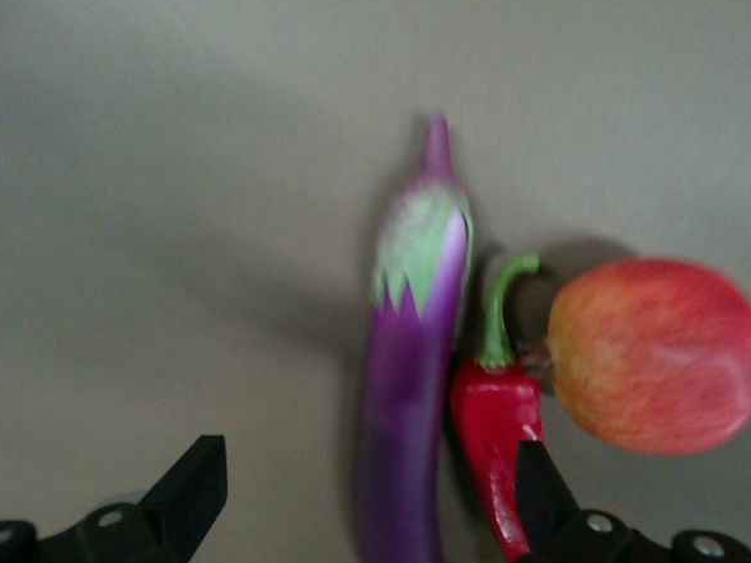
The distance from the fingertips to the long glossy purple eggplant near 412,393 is 1.8 in.
